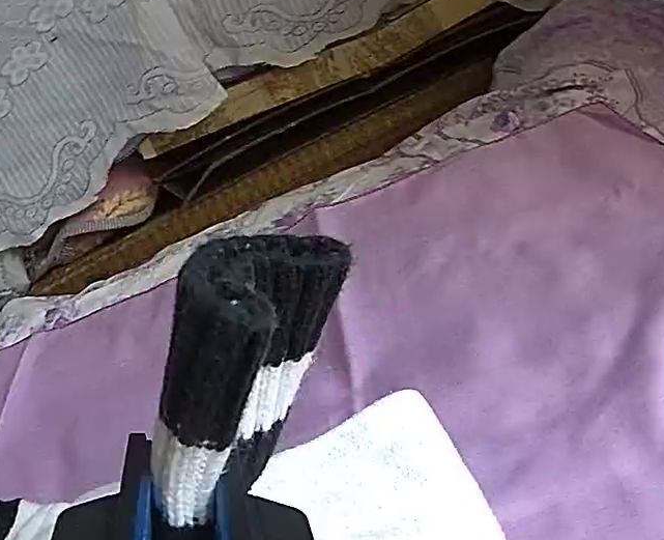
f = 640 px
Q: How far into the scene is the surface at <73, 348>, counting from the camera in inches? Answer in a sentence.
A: The distance from the camera to the surface at <73, 348> comes out to 18.0 inches.
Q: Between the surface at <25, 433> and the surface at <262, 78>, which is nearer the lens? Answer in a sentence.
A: Between the surface at <262, 78> and the surface at <25, 433>, the lens is nearest to the surface at <25, 433>.
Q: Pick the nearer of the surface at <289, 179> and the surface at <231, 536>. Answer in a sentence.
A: In this photo, of the surface at <289, 179> and the surface at <231, 536>, the one closer to the camera is the surface at <231, 536>.
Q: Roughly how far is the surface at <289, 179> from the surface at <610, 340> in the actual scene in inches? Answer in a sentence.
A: A straight line from the surface at <289, 179> to the surface at <610, 340> would be 17.0 inches long.
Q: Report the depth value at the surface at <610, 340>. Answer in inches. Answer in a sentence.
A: The camera is separated from the surface at <610, 340> by 10.7 inches.
